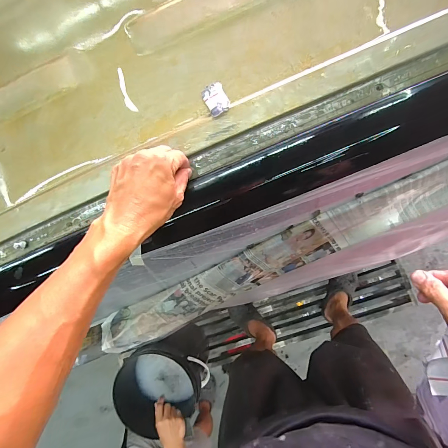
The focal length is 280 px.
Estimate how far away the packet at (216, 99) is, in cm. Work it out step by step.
Edge pixels: (208, 85), (223, 113)
True size ≈ 4.3 cm
Size in the image = sqrt((223 - 208)^2 + (113 - 85)^2) = 32 px
Distance = focal length * true size / size in the image = 280 * 4.3 / 32 = 37.6 cm
